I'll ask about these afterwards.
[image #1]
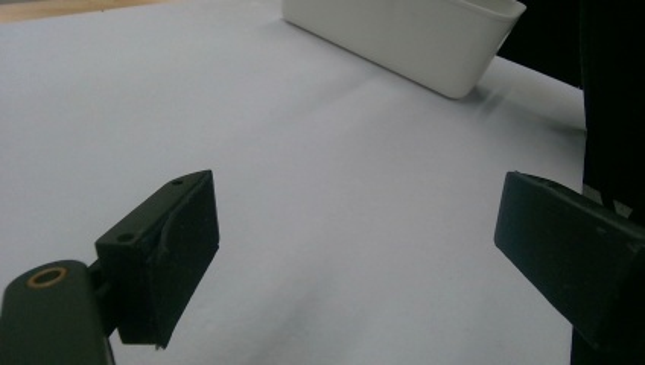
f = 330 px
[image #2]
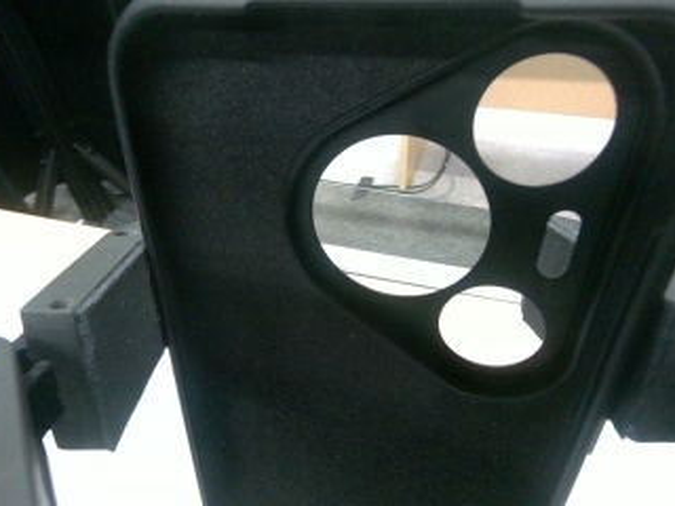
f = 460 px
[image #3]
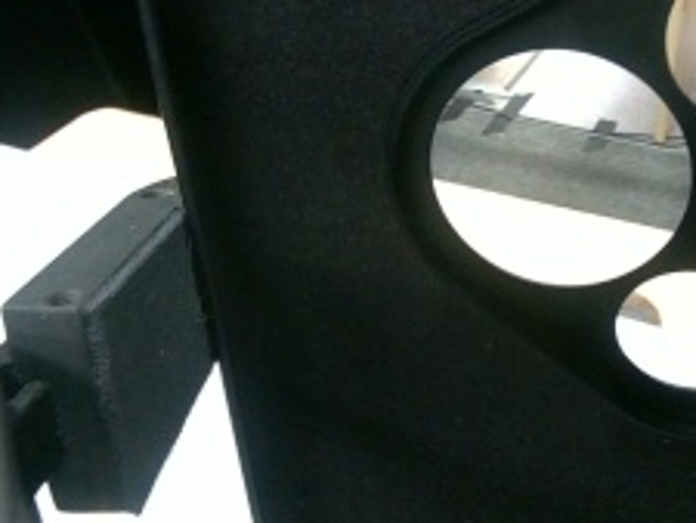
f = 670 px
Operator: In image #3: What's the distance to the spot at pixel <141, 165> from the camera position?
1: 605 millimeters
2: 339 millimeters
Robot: 1: 605 millimeters
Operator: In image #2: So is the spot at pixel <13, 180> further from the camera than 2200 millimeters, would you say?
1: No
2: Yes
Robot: 1: No
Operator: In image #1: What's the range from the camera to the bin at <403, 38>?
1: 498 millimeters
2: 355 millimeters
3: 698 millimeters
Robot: 2: 355 millimeters
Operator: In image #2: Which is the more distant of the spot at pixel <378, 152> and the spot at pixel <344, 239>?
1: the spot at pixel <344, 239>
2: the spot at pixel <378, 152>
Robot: 2: the spot at pixel <378, 152>
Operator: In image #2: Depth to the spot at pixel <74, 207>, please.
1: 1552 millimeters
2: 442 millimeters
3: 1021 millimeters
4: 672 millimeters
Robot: 1: 1552 millimeters
